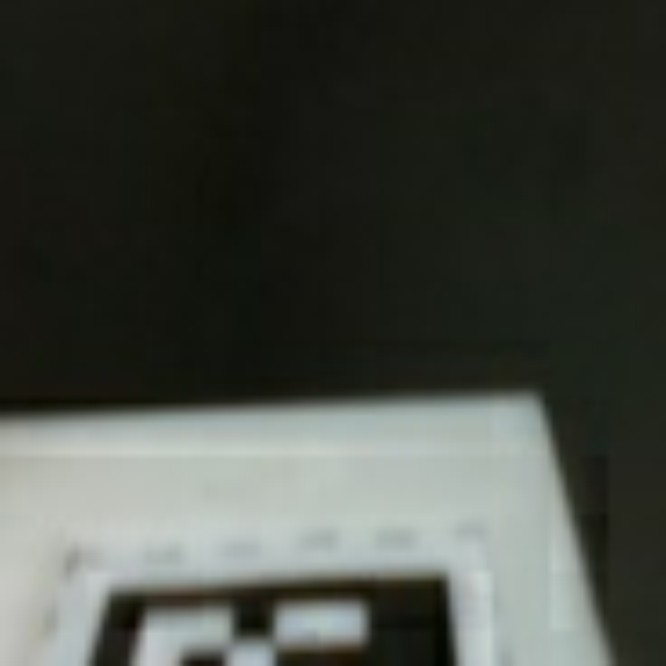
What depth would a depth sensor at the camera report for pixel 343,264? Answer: 0.128 meters
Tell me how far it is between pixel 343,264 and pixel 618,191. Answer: 0.031 meters
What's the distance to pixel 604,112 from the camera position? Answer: 0.124 meters
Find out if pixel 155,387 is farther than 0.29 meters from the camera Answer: no
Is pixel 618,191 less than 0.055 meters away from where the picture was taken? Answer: no
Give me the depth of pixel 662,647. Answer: 0.135 meters
